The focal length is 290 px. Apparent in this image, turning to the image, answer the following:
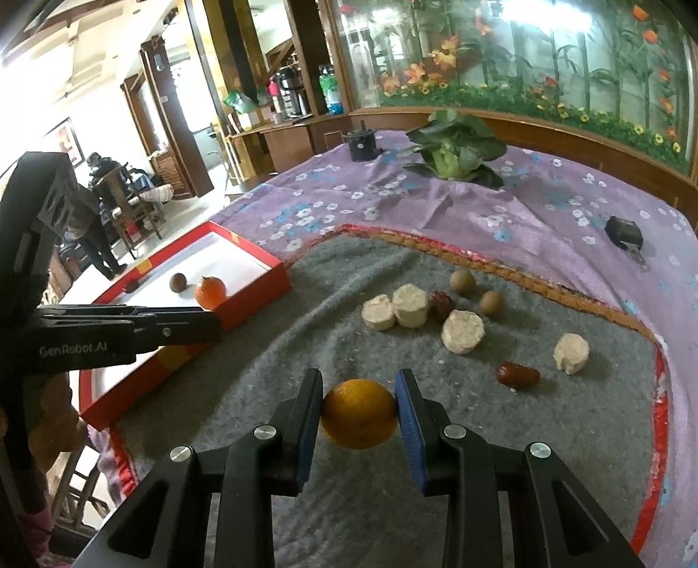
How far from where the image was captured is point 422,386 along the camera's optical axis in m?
0.182

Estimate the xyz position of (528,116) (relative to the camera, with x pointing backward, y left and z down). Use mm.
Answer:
(-905, -765, -744)

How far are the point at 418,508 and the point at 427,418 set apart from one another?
0.301 feet

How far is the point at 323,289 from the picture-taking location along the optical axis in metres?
0.275

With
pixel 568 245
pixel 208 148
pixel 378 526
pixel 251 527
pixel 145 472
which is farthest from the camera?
pixel 208 148

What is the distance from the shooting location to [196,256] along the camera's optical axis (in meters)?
0.389

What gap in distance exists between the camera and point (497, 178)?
39.6 cm

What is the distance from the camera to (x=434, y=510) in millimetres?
118

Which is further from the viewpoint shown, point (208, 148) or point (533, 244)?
point (208, 148)

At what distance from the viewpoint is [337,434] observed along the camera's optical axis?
0.101m

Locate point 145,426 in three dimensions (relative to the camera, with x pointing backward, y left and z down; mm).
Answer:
(-183, 182, 122)

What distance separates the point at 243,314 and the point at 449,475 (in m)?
0.234

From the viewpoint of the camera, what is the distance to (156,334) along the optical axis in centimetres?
11.9

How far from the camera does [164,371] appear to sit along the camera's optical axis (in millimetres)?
211

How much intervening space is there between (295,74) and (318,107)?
1.258 feet

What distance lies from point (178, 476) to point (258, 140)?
2441 millimetres

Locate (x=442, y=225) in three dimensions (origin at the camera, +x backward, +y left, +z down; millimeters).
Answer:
(-323, -110, -71)

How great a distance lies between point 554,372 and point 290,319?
0.223m

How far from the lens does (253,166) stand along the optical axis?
2091mm

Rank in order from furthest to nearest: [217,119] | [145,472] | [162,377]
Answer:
[217,119] → [162,377] → [145,472]

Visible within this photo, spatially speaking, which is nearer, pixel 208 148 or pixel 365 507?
pixel 365 507

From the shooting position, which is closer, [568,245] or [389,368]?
[389,368]

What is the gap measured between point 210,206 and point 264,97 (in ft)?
5.190
